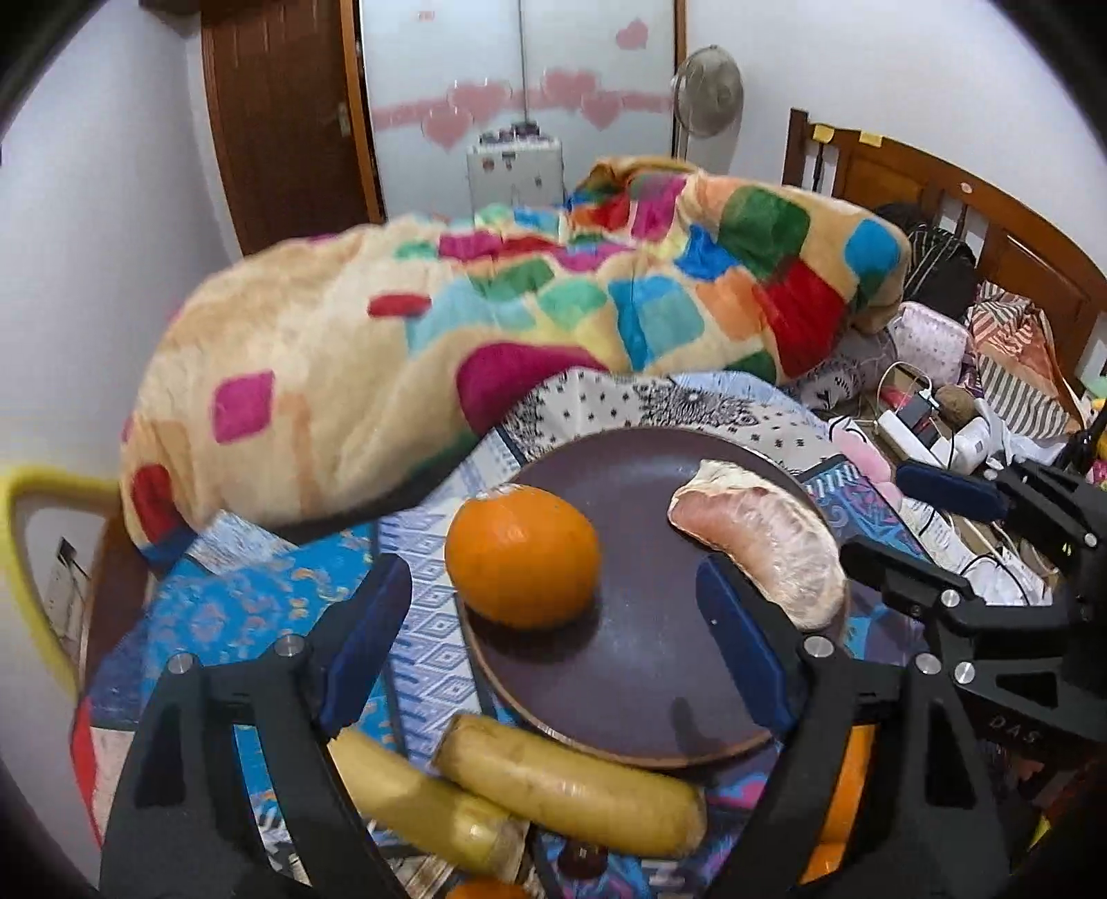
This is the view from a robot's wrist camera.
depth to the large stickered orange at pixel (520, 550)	0.157 m
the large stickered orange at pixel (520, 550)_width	0.064 m
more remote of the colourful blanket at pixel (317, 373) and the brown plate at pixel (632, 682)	the colourful blanket
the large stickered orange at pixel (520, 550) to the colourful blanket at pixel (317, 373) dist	0.369 m
